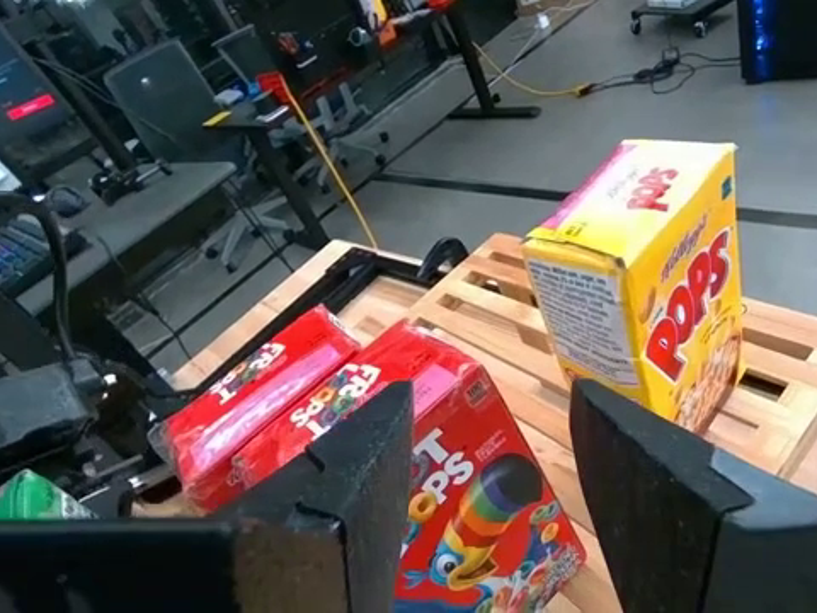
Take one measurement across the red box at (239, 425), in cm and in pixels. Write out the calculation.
Physical span ~ 6.8 cm
Edge pixels: (178, 477), (348, 335)
Apparent span = sqrt((348 - 178)**2 + (477 - 335)**2) = 222 px
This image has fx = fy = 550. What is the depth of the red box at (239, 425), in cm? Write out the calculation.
Depth = focal length * physical span / apparent span = 550 * 6.8 / 222 = 16.8 cm
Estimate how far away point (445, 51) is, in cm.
441.5
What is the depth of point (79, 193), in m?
1.265
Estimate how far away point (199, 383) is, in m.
0.756
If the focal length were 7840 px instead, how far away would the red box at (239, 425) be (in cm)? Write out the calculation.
Depth = focal length * physical span / apparent span = 7840 * 6.8 / 222 = 240.1 cm
